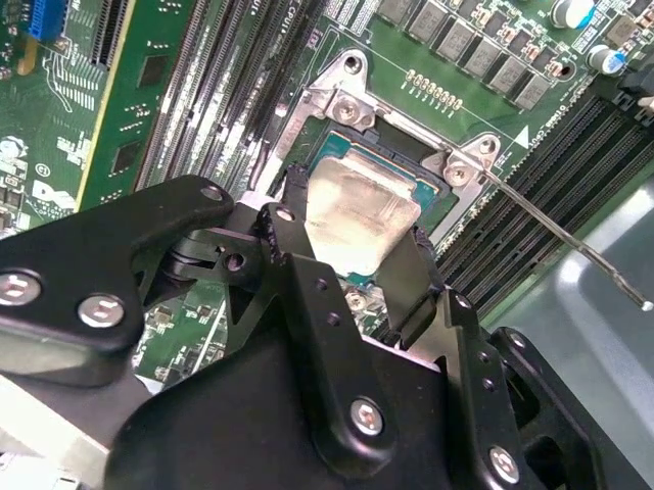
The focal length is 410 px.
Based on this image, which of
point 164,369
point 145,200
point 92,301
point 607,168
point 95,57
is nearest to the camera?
point 92,301

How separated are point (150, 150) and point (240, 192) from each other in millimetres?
34

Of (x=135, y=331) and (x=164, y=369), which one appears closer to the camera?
(x=135, y=331)

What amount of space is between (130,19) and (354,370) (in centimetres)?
9.2

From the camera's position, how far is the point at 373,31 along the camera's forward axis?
0.404ft

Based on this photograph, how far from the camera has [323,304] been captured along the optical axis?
0.081 m

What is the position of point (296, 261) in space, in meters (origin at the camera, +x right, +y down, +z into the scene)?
(-0.006, 0.004, 0.090)

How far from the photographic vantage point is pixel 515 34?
0.123 metres

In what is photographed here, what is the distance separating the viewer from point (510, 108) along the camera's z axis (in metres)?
0.136

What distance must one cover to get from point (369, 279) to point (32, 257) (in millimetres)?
124

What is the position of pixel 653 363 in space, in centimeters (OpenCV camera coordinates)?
(10.6, 3.9, 13.0)

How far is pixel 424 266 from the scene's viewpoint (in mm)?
132

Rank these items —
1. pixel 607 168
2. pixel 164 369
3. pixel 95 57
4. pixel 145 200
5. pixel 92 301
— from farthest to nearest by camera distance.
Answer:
1. pixel 164 369
2. pixel 607 168
3. pixel 95 57
4. pixel 145 200
5. pixel 92 301

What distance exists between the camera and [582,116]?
136mm

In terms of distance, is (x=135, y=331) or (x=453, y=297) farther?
(x=453, y=297)

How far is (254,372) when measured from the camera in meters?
0.067

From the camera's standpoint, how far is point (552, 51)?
0.126 metres

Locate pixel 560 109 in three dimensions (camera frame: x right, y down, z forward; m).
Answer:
(0.080, -0.045, 0.136)

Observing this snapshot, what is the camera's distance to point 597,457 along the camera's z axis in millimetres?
82

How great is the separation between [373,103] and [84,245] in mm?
96

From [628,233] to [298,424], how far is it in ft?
0.517

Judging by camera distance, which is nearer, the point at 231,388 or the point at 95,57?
the point at 231,388

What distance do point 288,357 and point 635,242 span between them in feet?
0.490
